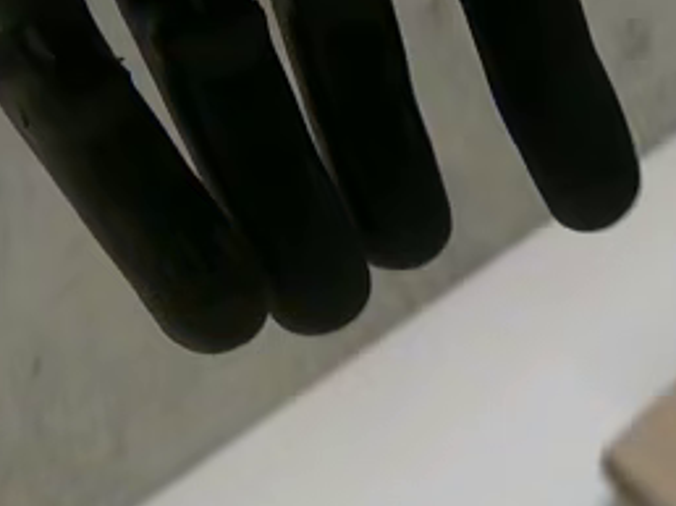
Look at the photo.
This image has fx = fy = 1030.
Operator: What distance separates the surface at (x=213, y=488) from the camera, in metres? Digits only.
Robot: 0.55
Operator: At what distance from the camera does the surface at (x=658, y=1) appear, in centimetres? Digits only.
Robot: 67
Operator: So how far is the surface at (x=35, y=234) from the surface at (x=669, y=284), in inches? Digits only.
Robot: 13
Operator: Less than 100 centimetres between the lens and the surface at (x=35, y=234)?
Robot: yes
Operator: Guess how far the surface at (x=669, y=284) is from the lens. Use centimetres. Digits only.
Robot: 51
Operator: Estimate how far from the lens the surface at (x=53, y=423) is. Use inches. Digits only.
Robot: 24
